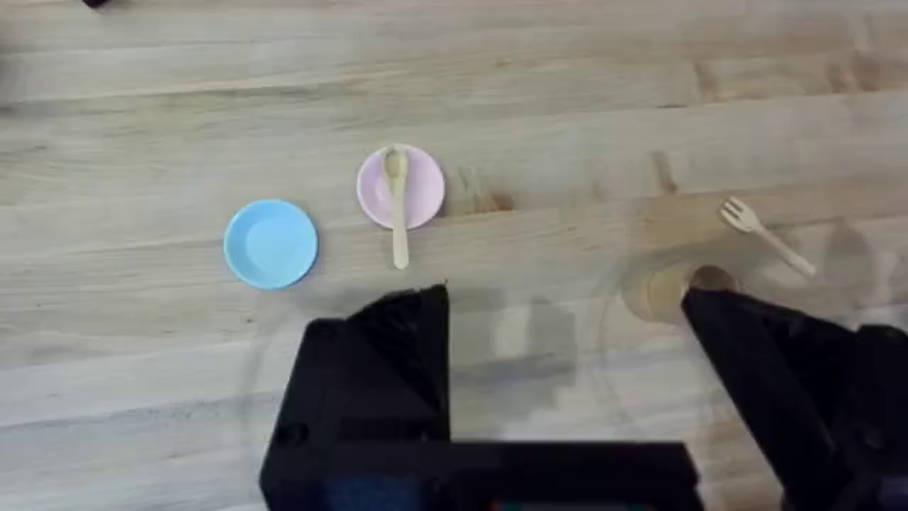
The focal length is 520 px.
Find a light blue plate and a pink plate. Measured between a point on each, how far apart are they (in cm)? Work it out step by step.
Light blue plate: pixel (270, 234), depth: about 45.5 cm
Pink plate: pixel (423, 199), depth: about 47.2 cm
Gap across the image: about 13.8 cm
Depth gap = 47.2 - 45.5 = 1.7 cm
Straight-line distance = sqrt(gap across the image^2 + depth gap^2) = sqrt(13.8^2 + 1.7^2) = 13.9 cm
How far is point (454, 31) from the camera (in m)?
0.503
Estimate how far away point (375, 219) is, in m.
0.460
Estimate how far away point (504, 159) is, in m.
0.493
